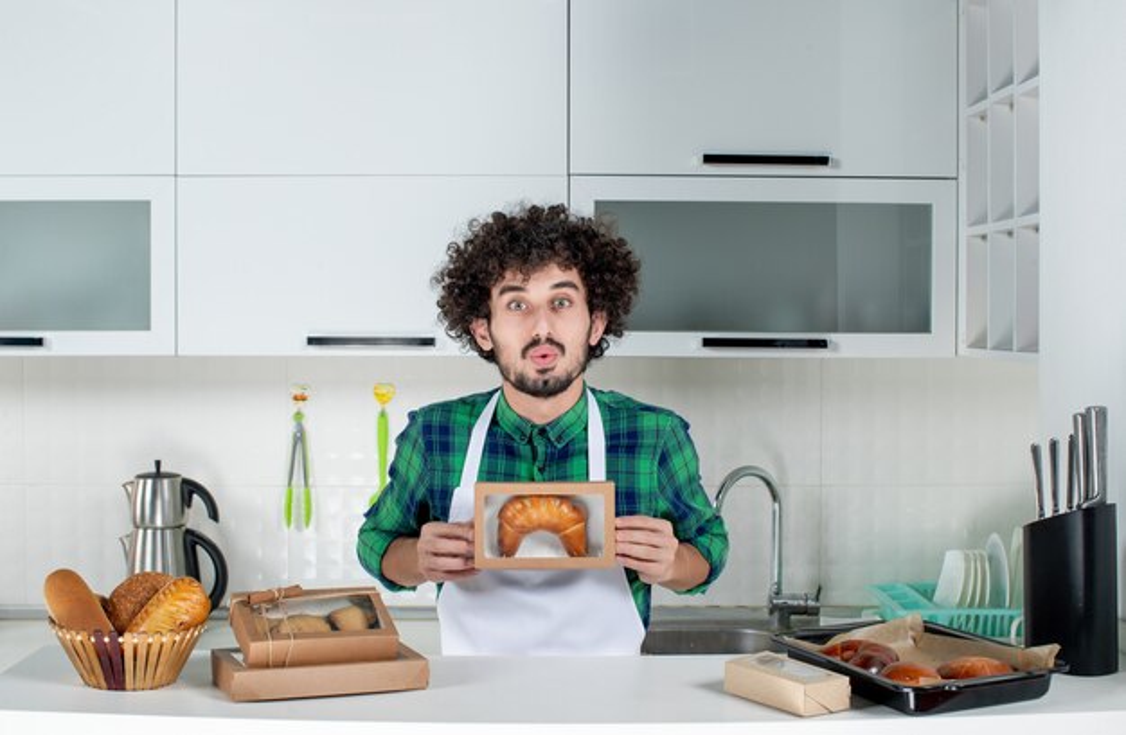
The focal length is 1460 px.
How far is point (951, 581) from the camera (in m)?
2.83
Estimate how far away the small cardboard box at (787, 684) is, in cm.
153.1
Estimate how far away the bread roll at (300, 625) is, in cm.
158.1
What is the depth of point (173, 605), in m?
1.56
